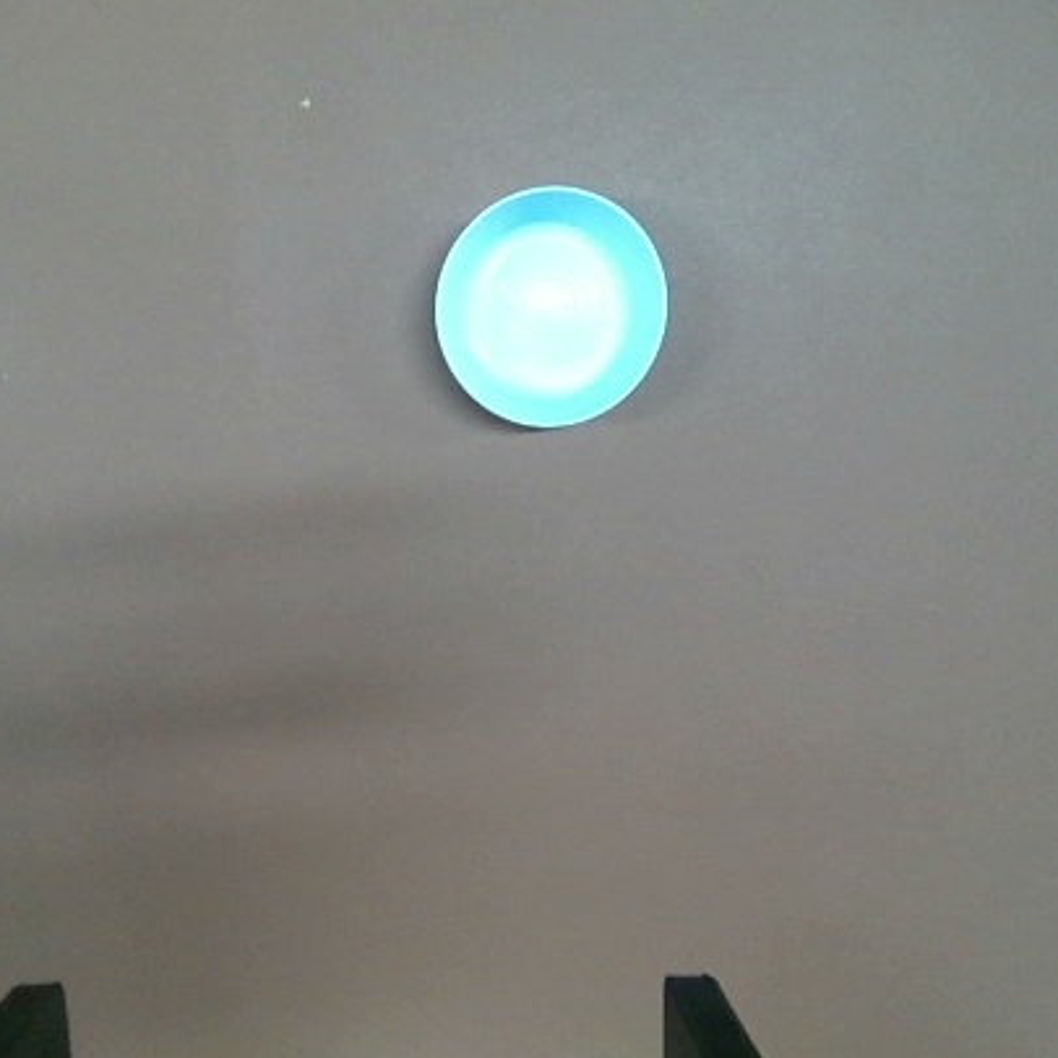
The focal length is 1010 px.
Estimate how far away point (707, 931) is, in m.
0.655
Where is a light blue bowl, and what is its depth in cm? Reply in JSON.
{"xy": [551, 282], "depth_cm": 55.1}
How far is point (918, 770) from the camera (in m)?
0.621
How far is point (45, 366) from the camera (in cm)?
57.4
